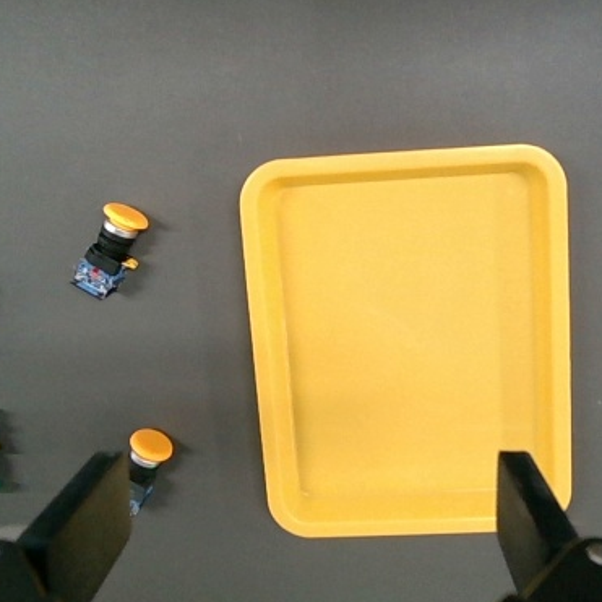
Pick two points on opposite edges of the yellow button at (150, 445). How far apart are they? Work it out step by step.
Actual size ≈ 3.7 cm
Edge pixels: (130, 445), (172, 445)
Apparent size = 172 - 130 = 42 px
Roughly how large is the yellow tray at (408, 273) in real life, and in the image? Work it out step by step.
Actual size ≈ 33.1 cm
Edge pixels: (400, 153), (423, 532)
Apparent size = √((423 - 400)² + (532 - 153)²) = 380 px
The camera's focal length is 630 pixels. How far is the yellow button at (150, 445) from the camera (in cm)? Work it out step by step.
Distance from the camera = focal length · actual size / apparent size = 630 · 3.7 / 42 = 55.5 cm
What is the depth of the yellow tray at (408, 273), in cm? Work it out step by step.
Distance from the camera = focal length · actual size / apparent size = 630 · 33.1 / 380 = 54.9 cm
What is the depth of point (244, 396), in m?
0.577
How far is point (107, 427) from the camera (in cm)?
59.1
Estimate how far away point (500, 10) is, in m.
0.513
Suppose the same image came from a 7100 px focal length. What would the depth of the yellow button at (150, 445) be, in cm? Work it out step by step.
Distance from the camera = focal length · actual size / apparent size = 7100 · 3.7 / 42 = 625.5 cm
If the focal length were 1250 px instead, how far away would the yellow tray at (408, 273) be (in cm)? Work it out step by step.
Distance from the camera = focal length · actual size / apparent size = 1250 · 33.1 / 380 = 108.9 cm
